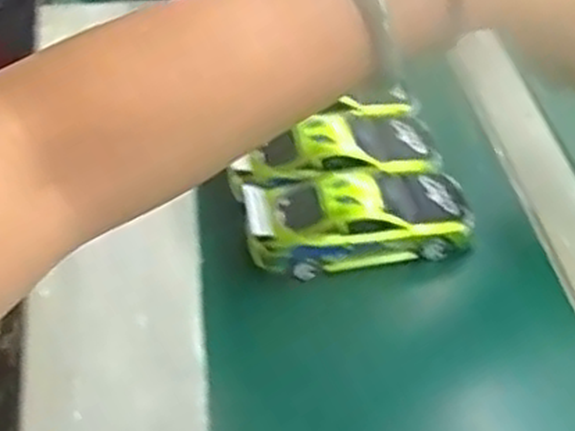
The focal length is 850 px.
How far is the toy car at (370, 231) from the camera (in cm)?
49.7
